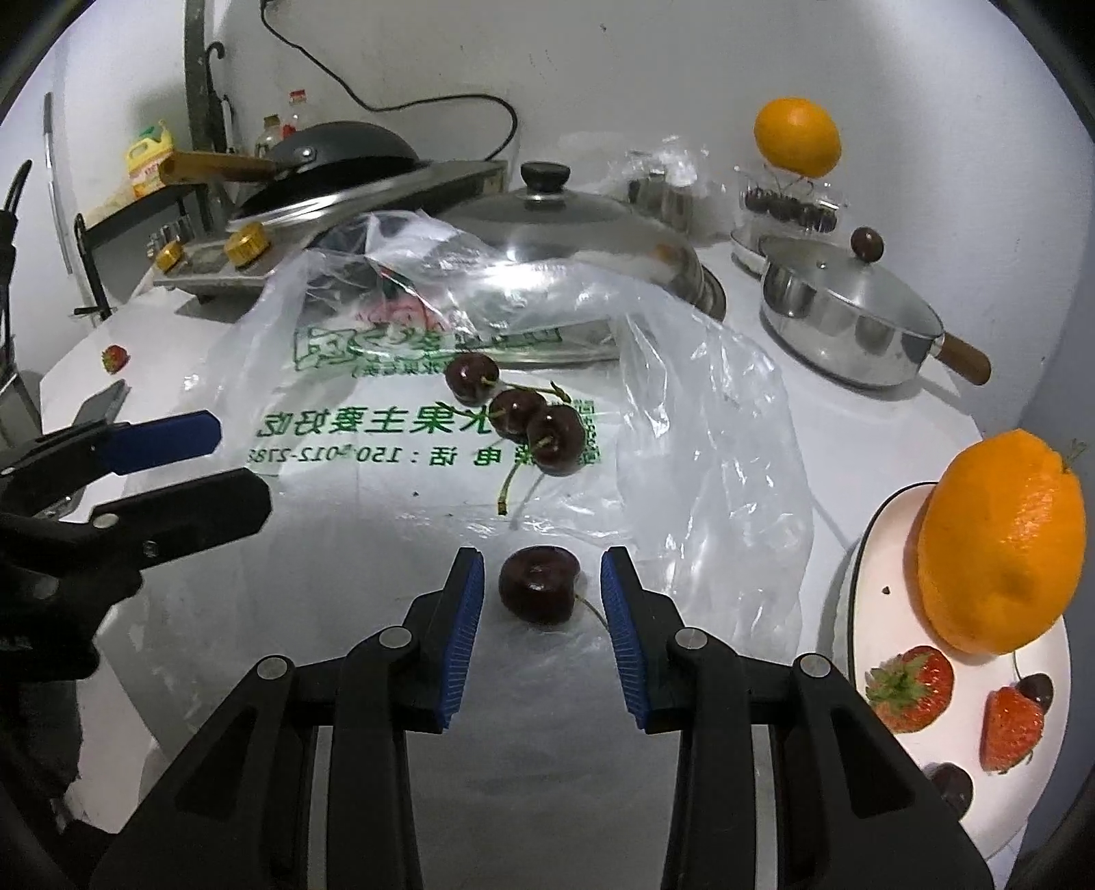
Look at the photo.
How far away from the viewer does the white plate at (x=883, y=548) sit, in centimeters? Roughly 13.9 centimeters.
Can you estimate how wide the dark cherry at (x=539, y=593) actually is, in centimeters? Roughly 2.6 centimeters.
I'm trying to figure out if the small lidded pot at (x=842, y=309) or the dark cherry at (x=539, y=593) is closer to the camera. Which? The dark cherry.
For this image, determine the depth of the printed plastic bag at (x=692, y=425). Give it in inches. Roughly 6.0 inches.
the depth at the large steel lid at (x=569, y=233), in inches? Roughly 11.0 inches.
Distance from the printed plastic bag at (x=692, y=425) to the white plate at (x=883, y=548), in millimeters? Roughly 111 millimeters.
